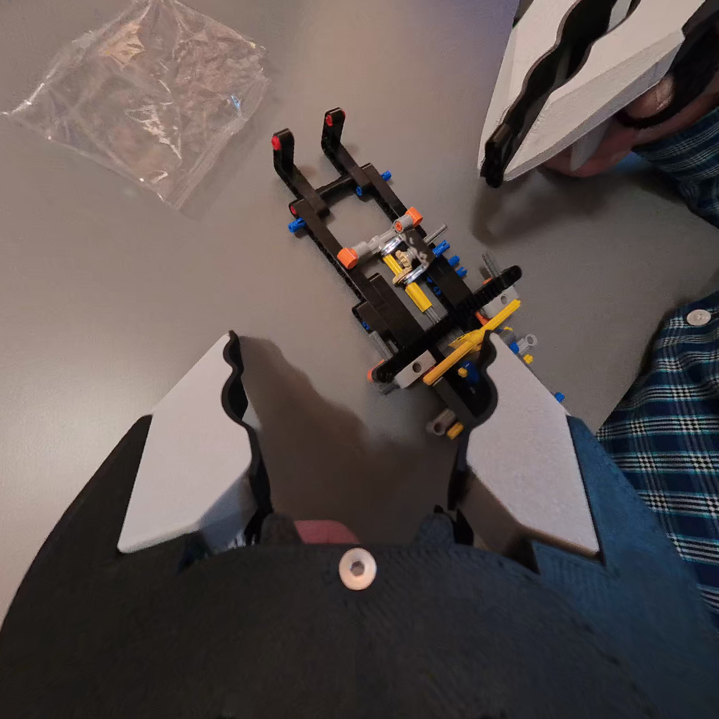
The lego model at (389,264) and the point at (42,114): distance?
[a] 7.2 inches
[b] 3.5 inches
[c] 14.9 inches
a

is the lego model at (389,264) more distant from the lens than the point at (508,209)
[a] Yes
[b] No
b

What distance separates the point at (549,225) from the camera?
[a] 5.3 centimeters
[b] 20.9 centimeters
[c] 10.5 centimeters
b

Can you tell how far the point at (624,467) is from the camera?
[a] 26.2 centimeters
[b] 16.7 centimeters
b

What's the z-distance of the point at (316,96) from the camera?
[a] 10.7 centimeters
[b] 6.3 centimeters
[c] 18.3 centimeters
c

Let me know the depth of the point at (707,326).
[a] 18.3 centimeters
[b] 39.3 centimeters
a

